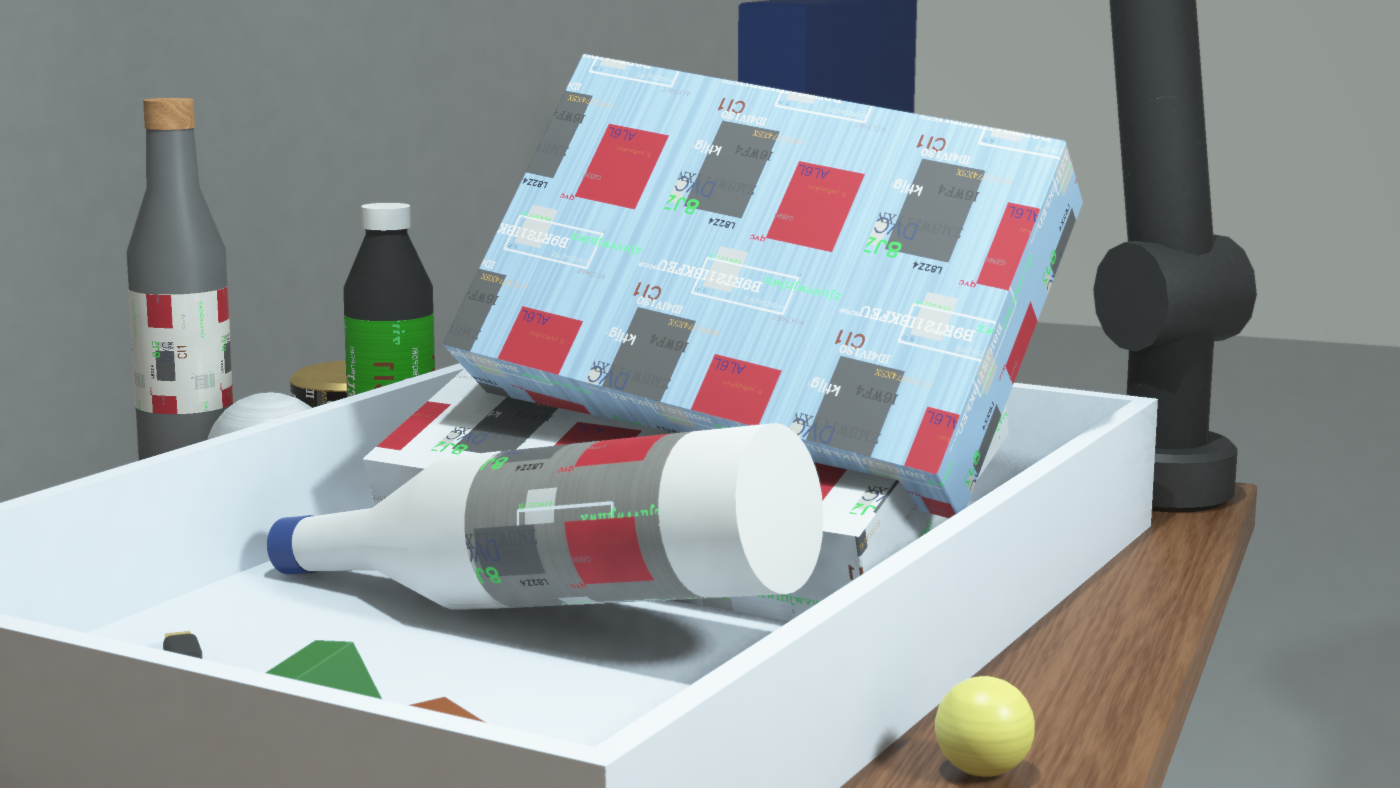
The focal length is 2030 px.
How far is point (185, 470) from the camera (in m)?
1.022
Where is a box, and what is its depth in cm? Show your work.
Position in the image: (773, 270)
Opposite edges: (515, 196), (1031, 336)
Size in the image = √((1031 − 515)² + (336 − 196)²) = 535 px
True size ≈ 29.0 cm
Distance from the camera = focal length × true size ÷ size in the image = 2030 × 29.0 ÷ 535 = 110.0 cm
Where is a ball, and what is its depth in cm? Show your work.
Position in the image: (984, 726)
Opposite edges: (949, 691), (1020, 761)
Size in the image = √((1020 − 949)² + (761 − 691)²) = 100 px
True size ≈ 3.9 cm
Distance from the camera = focal length × true size ÷ size in the image = 2030 × 3.9 ÷ 100 = 79.2 cm
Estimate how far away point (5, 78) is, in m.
3.445
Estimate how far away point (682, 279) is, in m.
1.046
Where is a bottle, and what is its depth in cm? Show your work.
Position in the image: (176, 292)
Opposite edges: (128, 280), (226, 275)
Size in the image = √((226 − 128)² + (280 − 275)²) = 98 px
True size ≈ 5.9 cm
Distance from the camera = focal length × true size ÷ size in the image = 2030 × 5.9 ÷ 98 = 122.2 cm
